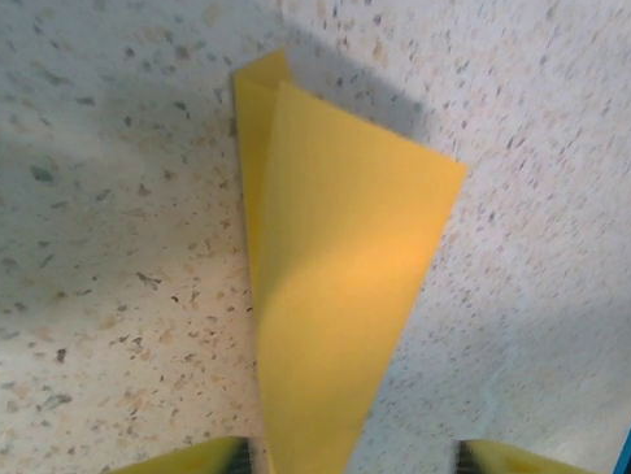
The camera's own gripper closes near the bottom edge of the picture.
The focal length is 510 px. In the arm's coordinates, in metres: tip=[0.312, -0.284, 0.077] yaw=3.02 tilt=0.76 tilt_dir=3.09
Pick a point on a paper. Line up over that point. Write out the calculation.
Paper: pixel (351, 201)
Where the gripper would land: (186, 328)
Offset right in the picture ≈ 0.058 m
Offset up in the picture ≈ 0.024 m
Picture right, in the arm's axes = (cos(yaw), sin(yaw)) = (cos(3.02), sin(3.02)) = (-0.993, 0.121)
Picture up, in the arm's axes = (-sin(yaw), cos(yaw)) = (-0.121, -0.993)
Move = offset right * picture right + offset up * picture up = 0.058 * (-0.993, 0.121) + 0.024 * (-0.121, -0.993) = (-0.060, -0.017) m
Goal = tip + move = (0.312, -0.284) + (-0.060, -0.017) = (0.252, -0.301) m
Distance to move = sqrt((-0.060)^2 + (-0.017)^2) = 0.062 m
Already lined up (within 0.02 m)? 0.062 >= 0.02, so no
